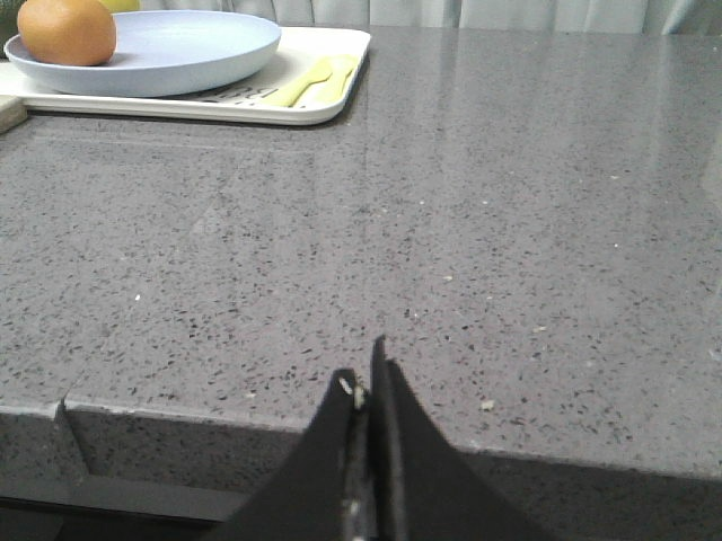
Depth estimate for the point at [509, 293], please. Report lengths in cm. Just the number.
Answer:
23.6
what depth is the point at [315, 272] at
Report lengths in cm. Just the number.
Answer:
24.8
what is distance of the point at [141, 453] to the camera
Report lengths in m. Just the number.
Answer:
0.189
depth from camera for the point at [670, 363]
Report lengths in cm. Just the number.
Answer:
20.2
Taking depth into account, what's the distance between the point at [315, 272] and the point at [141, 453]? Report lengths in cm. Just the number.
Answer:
10.0
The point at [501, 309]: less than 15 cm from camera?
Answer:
No
